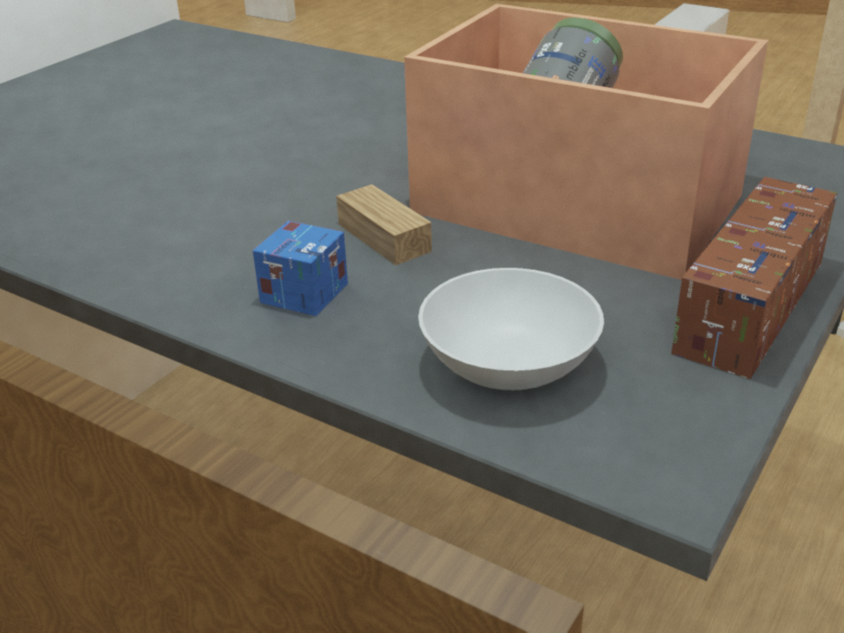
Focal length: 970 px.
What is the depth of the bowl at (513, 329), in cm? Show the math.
Physical span: about 14.5 cm
Edges: (421, 329), (601, 329)
Span in the image = 601 - 421 = 180 px
Distance from the camera = focal length * physical span / span in the image = 970 * 14.5 / 180 = 78.1 cm
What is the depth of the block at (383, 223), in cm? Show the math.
Physical span: about 5.5 cm
Edges: (369, 245), (398, 202)
Span in the image = sqrt((398 - 369)^2 + (245 - 202)^2) = 52 px
Distance from the camera = focal length * physical span / span in the image = 970 * 5.5 / 52 = 102.6 cm
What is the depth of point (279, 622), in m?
0.412
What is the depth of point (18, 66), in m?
1.428
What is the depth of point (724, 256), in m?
0.793
